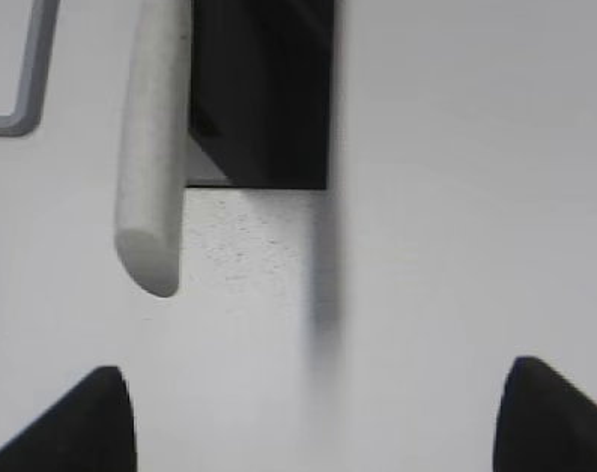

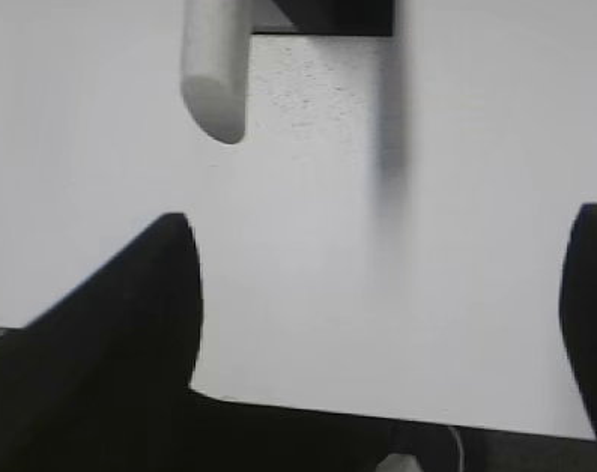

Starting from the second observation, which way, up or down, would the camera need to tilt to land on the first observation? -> up
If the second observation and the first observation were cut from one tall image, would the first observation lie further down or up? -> up
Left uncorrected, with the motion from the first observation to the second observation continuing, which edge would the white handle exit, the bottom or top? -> top
